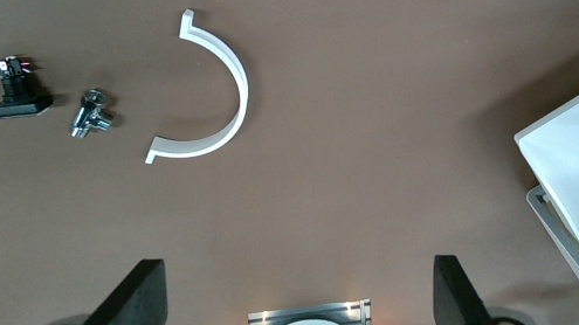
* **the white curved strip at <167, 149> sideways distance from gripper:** left by 18 centimeters
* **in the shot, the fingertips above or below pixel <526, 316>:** above
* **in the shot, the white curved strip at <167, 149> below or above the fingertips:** above
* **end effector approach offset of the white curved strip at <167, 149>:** 37 centimeters
